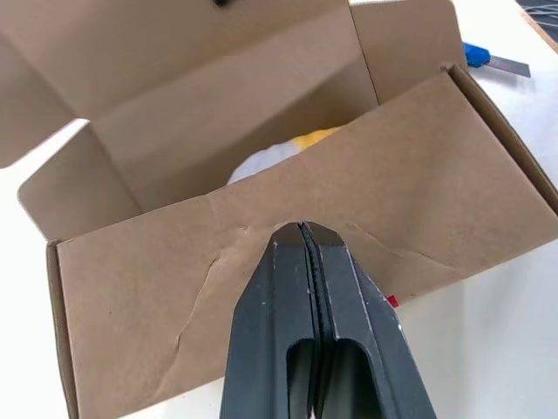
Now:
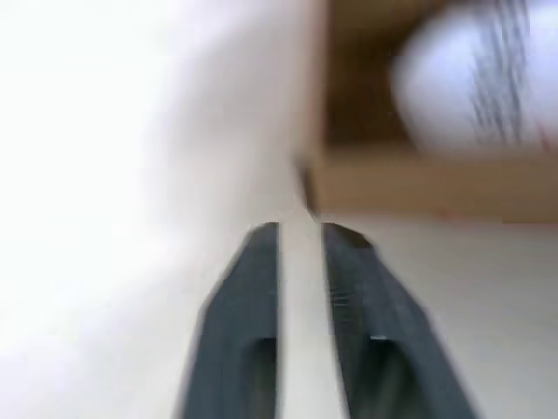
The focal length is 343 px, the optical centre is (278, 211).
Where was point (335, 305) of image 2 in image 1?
on the gripper
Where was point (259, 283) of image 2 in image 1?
on the gripper
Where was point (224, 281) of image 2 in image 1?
on the gripper
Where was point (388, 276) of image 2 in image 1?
on the gripper
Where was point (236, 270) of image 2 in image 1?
on the gripper
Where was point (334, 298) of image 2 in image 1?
on the gripper
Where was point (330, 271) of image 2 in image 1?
on the gripper
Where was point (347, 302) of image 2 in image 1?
on the gripper
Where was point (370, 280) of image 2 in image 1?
on the gripper
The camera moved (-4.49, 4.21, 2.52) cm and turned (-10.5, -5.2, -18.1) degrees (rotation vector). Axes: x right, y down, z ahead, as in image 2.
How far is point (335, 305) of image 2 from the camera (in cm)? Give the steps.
In image 1: it moves with the camera, so can't triangulate
Depth ~ 7.0 cm
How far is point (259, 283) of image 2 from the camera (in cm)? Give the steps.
In image 1: it moves with the camera, so can't triangulate
Depth ~ 6.8 cm
